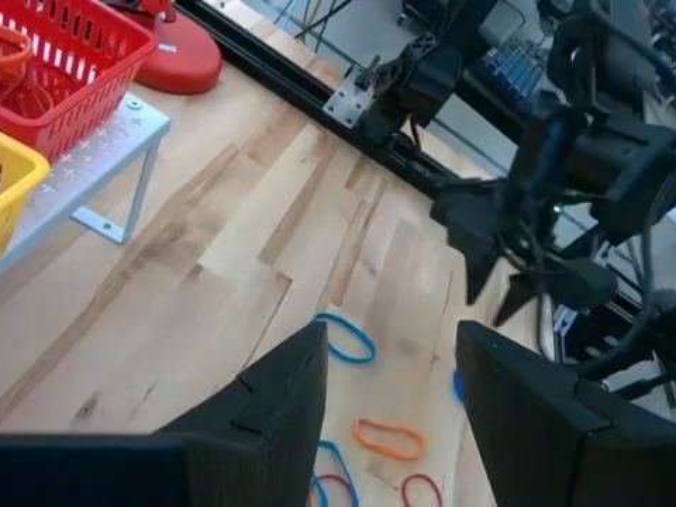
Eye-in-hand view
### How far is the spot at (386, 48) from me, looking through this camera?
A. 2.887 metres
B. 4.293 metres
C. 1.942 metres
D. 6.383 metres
A

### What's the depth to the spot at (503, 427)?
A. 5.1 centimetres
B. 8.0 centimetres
B

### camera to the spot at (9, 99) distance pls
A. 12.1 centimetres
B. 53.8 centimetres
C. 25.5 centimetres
C

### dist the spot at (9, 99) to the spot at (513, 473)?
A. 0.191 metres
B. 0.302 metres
B

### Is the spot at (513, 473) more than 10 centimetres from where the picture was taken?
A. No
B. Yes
A

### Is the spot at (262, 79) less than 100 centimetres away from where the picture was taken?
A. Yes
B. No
A

